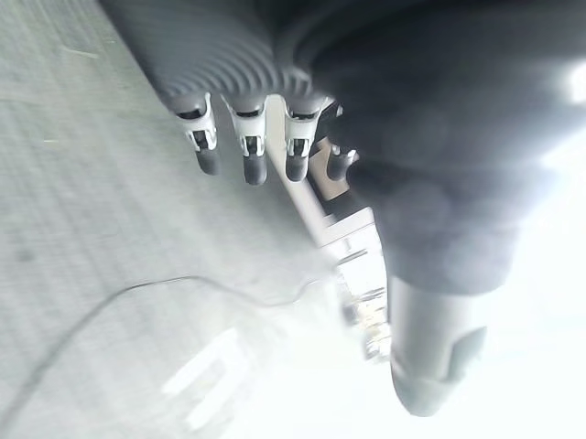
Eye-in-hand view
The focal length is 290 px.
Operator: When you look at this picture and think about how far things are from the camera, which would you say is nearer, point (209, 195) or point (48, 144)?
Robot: Point (48, 144).
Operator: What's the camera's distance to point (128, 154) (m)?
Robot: 0.834 metres.
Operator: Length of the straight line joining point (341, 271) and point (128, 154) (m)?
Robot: 1.102 metres.
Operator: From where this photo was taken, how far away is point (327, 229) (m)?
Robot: 1.614 metres.
